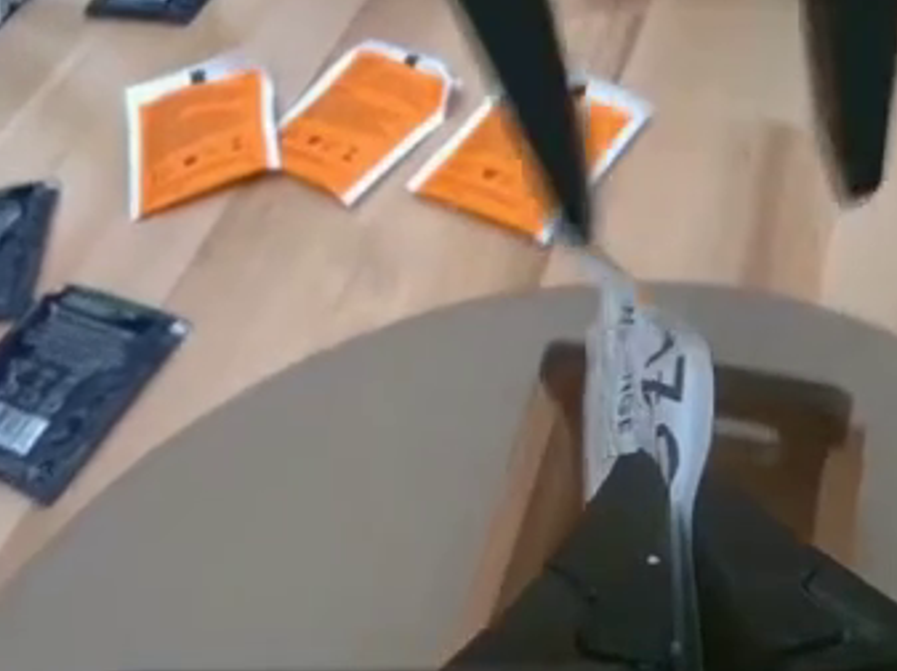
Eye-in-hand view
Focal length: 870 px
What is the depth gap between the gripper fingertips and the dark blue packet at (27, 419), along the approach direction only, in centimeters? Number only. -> 16.7
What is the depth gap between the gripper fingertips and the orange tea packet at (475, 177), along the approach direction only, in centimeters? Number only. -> 23.9
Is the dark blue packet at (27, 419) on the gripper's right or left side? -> left
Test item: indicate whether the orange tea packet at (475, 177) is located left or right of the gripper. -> left
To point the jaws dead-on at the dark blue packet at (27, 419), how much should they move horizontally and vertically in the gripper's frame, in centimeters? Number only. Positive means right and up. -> [-19.7, -6.9]
